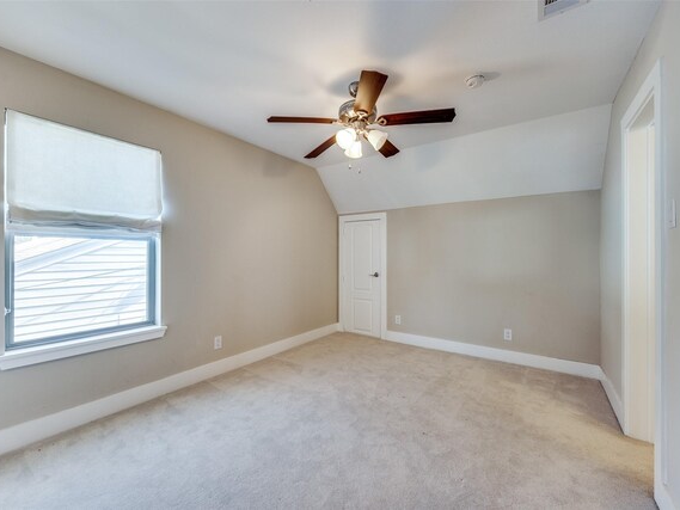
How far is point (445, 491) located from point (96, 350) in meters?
2.52

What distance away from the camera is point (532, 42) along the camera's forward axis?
1.77 m

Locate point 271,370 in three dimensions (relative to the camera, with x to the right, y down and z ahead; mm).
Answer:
(-740, 1246, 3114)

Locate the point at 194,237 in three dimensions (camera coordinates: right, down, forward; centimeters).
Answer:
(-143, -17, 280)

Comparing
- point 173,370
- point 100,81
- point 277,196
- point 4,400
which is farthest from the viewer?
point 277,196

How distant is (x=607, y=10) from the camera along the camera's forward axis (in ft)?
5.06

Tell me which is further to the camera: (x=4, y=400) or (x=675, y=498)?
(x=4, y=400)

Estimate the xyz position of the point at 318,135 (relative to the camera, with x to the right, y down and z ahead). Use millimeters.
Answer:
(-234, -1253, 3064)

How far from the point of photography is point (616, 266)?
7.78ft

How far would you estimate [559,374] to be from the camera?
3.15 metres

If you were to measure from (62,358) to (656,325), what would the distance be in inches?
141

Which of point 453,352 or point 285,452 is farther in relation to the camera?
point 453,352

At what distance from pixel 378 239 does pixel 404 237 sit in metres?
0.41

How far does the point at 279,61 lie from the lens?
1.90 m

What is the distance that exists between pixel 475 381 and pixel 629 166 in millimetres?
2137

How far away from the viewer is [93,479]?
1575 mm

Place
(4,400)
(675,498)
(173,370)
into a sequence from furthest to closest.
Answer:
1. (173,370)
2. (4,400)
3. (675,498)

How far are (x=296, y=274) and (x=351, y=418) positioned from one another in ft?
6.97

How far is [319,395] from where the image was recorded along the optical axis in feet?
8.50

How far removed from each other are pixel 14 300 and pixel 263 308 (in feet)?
6.85

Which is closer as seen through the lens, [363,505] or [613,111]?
[363,505]

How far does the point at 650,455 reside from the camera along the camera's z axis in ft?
6.12

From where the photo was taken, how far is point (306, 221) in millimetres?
4149
